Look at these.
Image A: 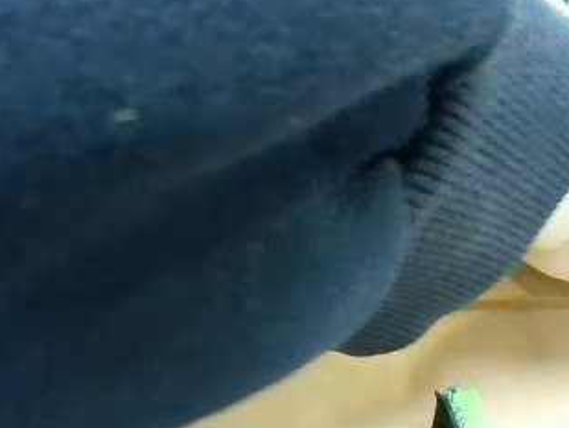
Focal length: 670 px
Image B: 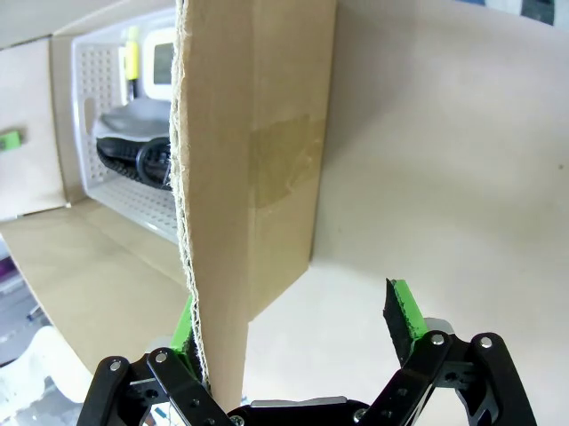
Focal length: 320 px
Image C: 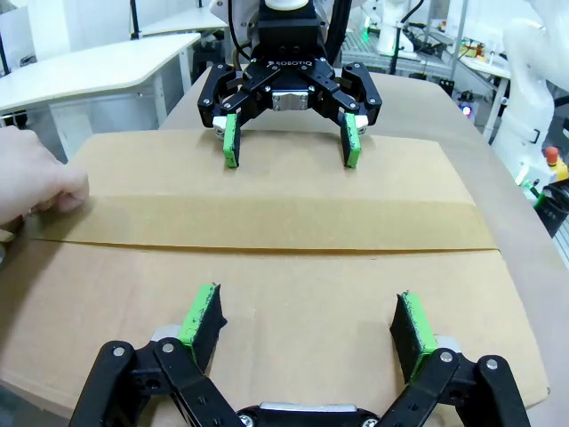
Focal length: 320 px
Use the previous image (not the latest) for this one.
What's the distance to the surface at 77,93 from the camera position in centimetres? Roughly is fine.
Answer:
35 cm, roughly.
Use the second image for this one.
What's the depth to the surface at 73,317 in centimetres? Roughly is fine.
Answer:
Close to 20 cm.
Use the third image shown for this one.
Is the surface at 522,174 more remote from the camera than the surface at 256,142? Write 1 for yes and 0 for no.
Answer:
1
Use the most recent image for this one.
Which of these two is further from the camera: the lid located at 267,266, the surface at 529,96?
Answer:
The surface at 529,96 is the more distant one.
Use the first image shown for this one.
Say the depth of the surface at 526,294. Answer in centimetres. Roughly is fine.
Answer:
Roughly 35 cm.
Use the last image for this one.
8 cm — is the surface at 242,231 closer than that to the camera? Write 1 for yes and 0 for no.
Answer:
0
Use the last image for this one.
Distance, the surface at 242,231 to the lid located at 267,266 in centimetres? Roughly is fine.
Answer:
Approximately 3 cm.
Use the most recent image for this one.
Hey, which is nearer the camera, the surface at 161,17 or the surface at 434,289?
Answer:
It's the surface at 434,289.
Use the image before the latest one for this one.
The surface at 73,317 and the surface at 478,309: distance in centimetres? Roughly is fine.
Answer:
Roughly 33 cm.
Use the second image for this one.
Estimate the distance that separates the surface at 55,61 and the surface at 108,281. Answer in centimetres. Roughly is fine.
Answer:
It comes to 31 cm.
